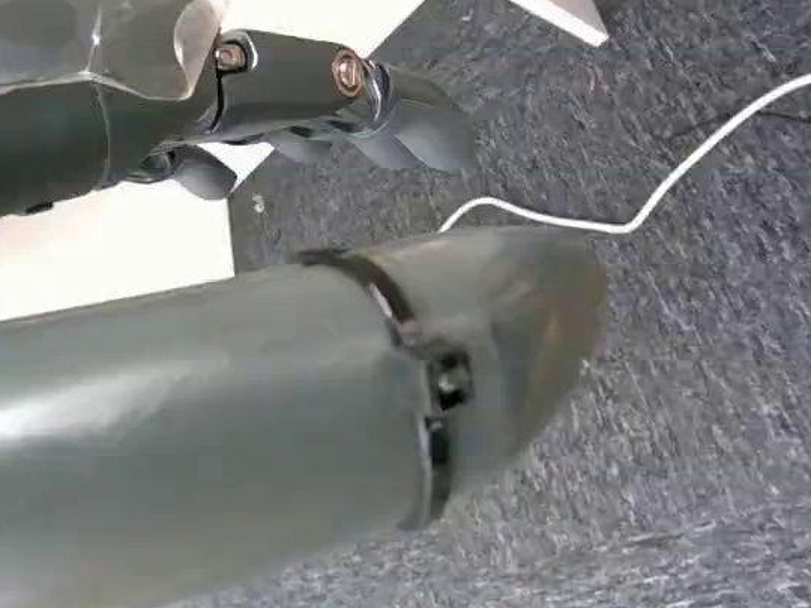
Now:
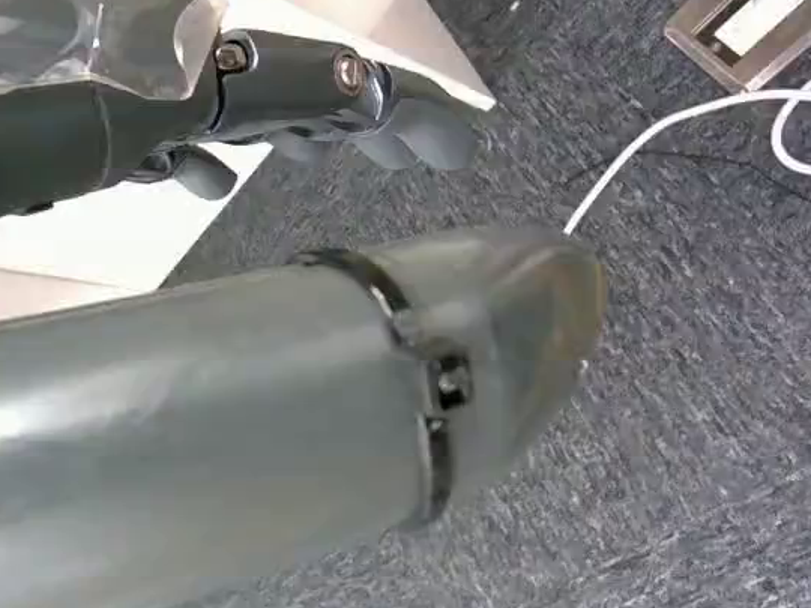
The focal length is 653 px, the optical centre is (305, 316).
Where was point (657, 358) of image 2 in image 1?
[731, 341]
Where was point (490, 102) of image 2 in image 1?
[601, 37]
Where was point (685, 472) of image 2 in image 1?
[737, 463]
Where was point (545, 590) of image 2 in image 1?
[567, 551]
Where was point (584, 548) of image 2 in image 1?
[614, 519]
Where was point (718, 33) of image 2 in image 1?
out of view
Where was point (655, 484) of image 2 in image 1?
[702, 470]
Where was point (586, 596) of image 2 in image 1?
[607, 565]
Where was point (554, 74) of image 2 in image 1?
[681, 12]
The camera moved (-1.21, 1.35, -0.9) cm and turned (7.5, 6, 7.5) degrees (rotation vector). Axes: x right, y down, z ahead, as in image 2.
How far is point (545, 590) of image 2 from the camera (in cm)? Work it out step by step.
Match in image 1: (567, 551)
Lens distortion: small
Without the rotation = (567, 551) rotated by (-7.5, -6, -7.5) degrees = (536, 608)
Shift in y = 608 - 590 = 18 px
Pixels from centre = 608 - 316 = 292 px
Depth = (focal length * move down - pixels from centre * move ahead) / shift = (653 * 1.35 - 292 * (-0.9)) / 18 = (881.55 - (-262.8)) / 18 = 1144.35 / 18 = 63.6 cm
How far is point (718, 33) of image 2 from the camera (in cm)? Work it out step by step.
Match in image 1: out of view, so can't triangulate
Estimated depth: about 59.7 cm
